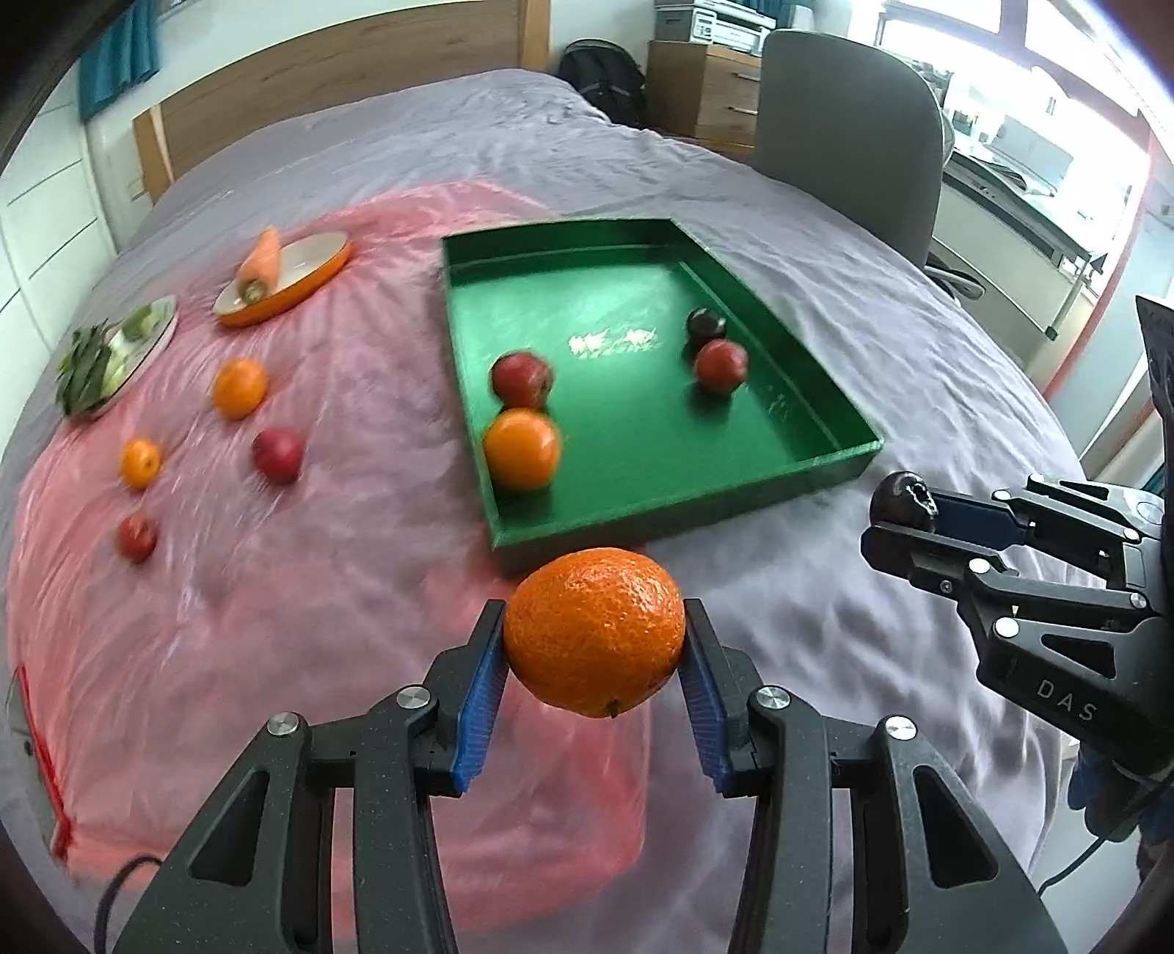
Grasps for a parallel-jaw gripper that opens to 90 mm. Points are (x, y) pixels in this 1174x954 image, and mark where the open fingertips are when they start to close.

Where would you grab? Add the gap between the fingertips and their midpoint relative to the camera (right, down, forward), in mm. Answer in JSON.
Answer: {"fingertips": [[673, 359], [762, 394]], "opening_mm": 62, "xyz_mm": [82, -76, 271]}

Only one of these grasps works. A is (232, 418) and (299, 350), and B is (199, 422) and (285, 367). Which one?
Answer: B

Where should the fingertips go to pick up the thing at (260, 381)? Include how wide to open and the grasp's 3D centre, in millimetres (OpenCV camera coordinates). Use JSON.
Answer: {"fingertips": [[211, 428], [274, 359]], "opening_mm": 74, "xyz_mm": [-254, -77, 253]}

